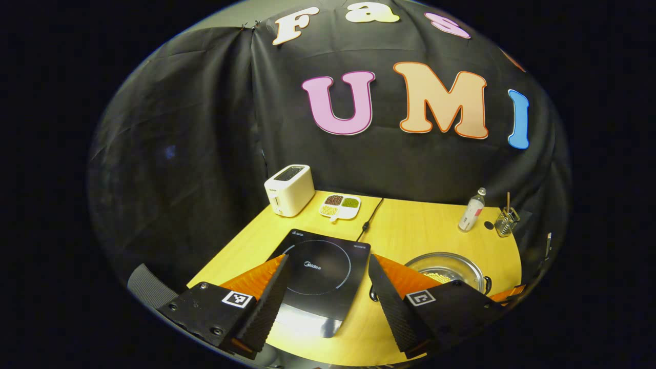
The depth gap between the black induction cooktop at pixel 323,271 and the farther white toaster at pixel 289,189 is 22 cm.
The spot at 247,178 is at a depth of 75 cm.
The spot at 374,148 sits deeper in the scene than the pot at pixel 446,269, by 26 cm.
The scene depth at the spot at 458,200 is 53 cm.
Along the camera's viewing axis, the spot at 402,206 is 60 cm out.
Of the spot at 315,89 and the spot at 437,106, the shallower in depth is the spot at 437,106.
